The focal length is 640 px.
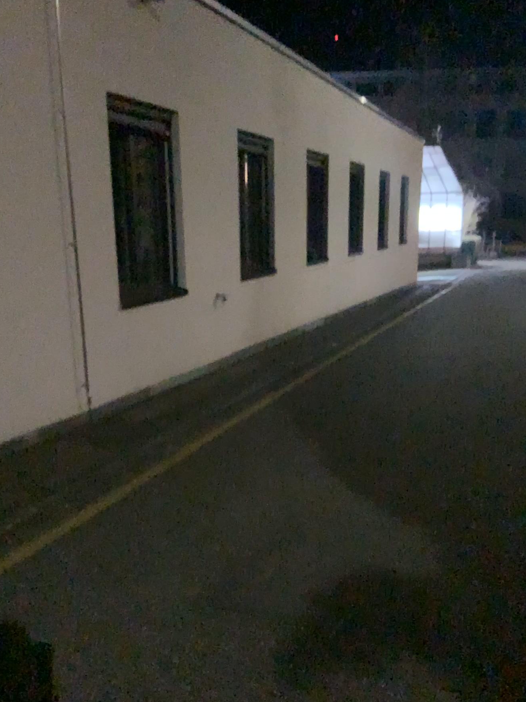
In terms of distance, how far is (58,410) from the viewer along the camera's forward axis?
188 inches

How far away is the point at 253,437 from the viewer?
4.89 metres

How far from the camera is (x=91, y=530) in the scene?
338 cm

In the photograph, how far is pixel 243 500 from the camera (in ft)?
12.3

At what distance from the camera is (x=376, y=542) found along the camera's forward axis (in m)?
3.17

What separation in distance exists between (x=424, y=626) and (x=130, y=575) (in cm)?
130

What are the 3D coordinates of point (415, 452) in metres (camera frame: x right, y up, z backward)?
(1.04, -0.69, -4.39)

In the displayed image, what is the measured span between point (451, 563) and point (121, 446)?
2.55 meters

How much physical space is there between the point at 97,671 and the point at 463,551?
1741 millimetres

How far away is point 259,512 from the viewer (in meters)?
3.57

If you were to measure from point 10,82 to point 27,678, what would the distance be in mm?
3507

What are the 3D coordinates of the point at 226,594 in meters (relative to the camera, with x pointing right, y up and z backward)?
(-0.16, -1.04, -2.74)

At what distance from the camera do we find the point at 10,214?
4194 mm

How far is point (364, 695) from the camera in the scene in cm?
210

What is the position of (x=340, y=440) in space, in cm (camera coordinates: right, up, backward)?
(57, -66, -474)

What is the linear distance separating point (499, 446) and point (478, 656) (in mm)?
2330

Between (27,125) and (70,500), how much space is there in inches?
97.9

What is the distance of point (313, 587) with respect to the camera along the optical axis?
9.08 ft
